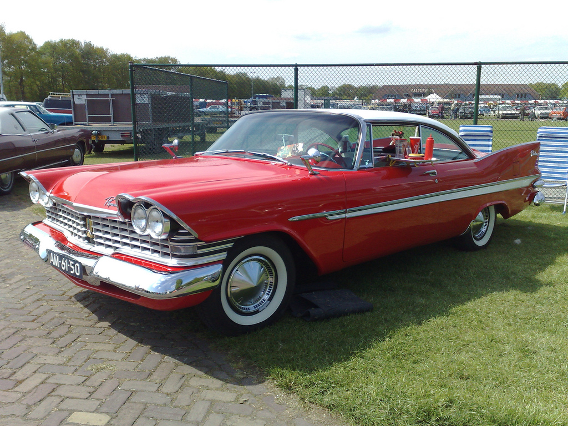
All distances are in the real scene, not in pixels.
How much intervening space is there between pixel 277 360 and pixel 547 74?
6812 mm

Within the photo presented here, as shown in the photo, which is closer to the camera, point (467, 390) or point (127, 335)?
point (467, 390)

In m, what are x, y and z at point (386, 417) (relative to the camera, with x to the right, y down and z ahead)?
(0.50, 0.99, 2.27)

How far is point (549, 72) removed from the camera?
23.7 ft

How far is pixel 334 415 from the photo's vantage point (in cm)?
232

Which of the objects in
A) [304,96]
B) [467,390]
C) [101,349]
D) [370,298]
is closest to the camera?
[467,390]

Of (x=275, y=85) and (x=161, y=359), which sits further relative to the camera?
(x=275, y=85)

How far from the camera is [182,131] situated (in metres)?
10.5

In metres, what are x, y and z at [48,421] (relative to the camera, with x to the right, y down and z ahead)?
(-1.12, 1.00, 2.23)

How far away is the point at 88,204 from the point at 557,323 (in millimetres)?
3299

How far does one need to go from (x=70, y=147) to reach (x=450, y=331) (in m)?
8.66

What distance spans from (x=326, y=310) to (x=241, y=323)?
2.02ft

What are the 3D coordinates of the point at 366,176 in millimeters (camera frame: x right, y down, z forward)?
(634, -280, 3598)

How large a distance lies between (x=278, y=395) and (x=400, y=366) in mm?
737

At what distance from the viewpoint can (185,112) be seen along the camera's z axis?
10633 millimetres

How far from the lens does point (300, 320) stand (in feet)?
10.7

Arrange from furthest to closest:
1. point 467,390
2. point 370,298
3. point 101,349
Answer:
point 370,298 > point 101,349 > point 467,390

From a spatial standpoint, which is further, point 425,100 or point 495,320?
point 425,100

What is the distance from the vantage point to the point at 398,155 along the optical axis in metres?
3.84

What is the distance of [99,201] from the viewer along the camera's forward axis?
300cm

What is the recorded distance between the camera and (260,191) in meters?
2.96

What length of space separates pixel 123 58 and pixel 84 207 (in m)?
75.6

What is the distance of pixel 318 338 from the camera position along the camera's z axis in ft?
9.87
